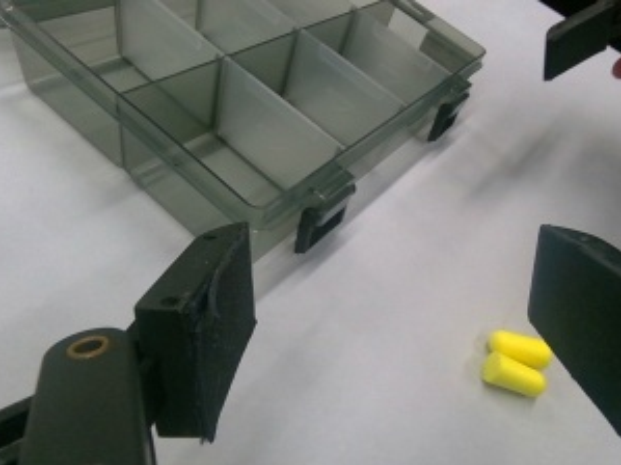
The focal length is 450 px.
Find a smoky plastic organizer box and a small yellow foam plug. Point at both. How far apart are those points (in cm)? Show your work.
Smoky plastic organizer box: pixel (248, 98), depth ≈ 18.3 cm
Small yellow foam plug: pixel (526, 347), depth ≈ 18.4 cm
Difference in the image plane ≈ 15.3 cm
Depth difference = 18.4 - 18.3 = 0.1 cm
Straight-line distance = √(difference in the image plane² + depth difference²) = √(15.3² + 0.1²) = 15.3 cm
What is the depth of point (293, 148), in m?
0.185
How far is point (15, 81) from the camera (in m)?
0.190
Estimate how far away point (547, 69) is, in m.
0.227
